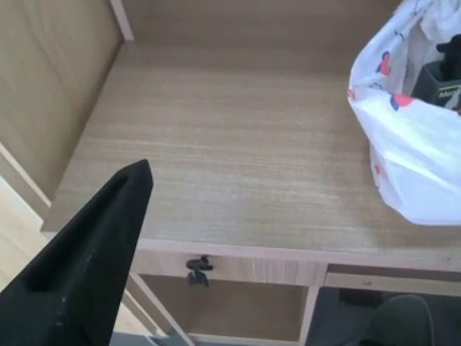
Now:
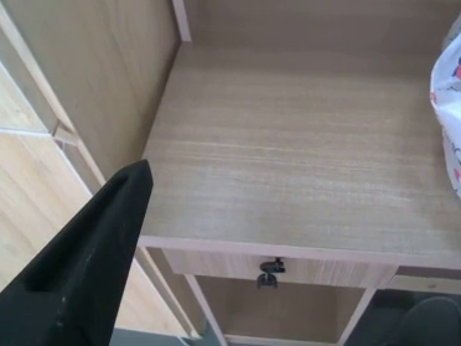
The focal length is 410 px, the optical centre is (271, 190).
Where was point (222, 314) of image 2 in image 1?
[184, 313]
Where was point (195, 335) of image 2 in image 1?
[161, 334]
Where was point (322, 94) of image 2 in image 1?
[259, 92]
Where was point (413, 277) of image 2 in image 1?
[347, 274]
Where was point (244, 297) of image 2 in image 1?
[208, 296]
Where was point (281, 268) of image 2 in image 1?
[208, 266]
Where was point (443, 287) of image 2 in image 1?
[378, 284]
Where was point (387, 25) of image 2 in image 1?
[332, 23]
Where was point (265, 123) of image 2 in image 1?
[199, 121]
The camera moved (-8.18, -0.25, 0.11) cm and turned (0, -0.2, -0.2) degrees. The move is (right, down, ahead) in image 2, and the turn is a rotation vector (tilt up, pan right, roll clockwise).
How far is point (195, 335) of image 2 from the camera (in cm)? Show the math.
Same point in image 1: (161, 334)
Lens distortion: small
Corrected for the turn = (161, 334) rotated by (0, 0.2, 0.2) degrees = (162, 333)
Disparity in x = 162 - 195 = -33 px
Pixels from centre = 162 - 271 = -109 px
Depth = (focal length * move right - pixels from centre * move ahead) / disparity = (410 * (-8.18) - (-109) * 0.11) / (-33) = (-3353.8 - (-11.99)) / (-33) = -3341.81 / (-33) = 101.3 cm
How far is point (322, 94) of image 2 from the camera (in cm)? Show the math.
Same point in image 1: (259, 92)
Lens distortion: small
Corrected for the turn = (259, 92) rotated by (0, 0.2, 0.2) degrees = (261, 92)
Disparity in x = 261 - 322 = -61 px
Pixels from centre = 261 - 271 = -10 px
Depth = (focal length * move right - pixels from centre * move ahead) / disparity = (410 * (-8.18) - (-10) * 0.11) / (-61) = (-3353.8 - (-1.1)) / (-61) = -3352.7 / (-61) = 55.0 cm
